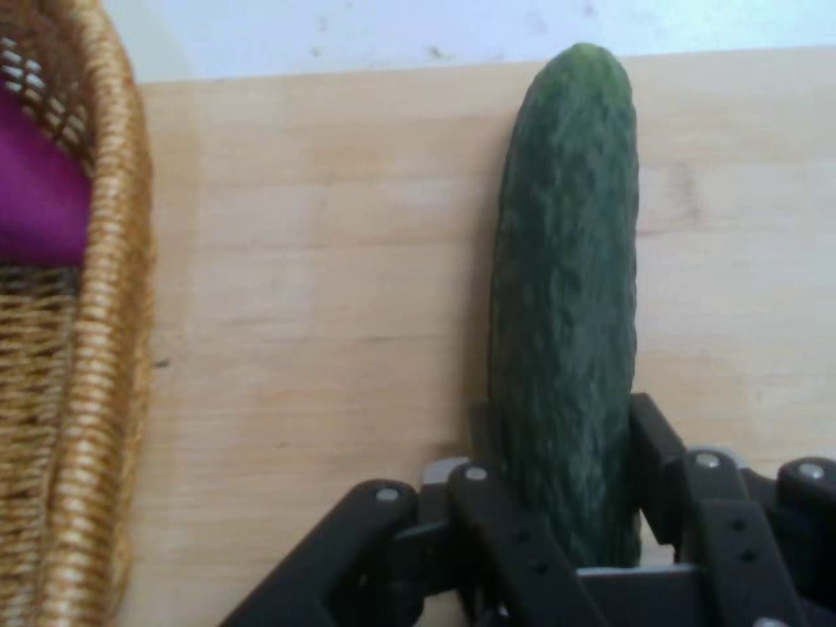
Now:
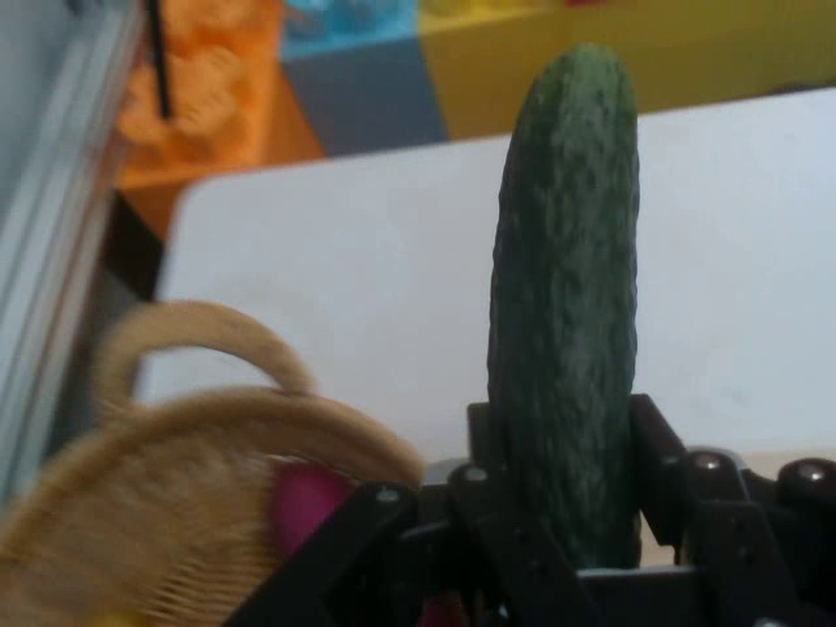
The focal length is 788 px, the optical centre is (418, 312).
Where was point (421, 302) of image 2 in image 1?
out of view
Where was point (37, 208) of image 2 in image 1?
out of view
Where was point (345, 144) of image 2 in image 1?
out of view
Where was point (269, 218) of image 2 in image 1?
out of view
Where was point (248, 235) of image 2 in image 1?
out of view
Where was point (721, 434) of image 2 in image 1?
[559, 47]
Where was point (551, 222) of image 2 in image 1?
moved
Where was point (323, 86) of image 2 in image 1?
out of view
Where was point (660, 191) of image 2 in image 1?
out of view
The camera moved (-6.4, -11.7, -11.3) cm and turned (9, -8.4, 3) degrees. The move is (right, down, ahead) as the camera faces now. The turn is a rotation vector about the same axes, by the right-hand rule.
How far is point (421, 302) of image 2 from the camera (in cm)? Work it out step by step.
Match in image 1: out of view, so can't triangulate
Estimated depth ~ 48.8 cm
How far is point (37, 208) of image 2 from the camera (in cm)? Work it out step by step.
Match in image 1: out of view, so can't triangulate
Estimated depth ~ 69.6 cm
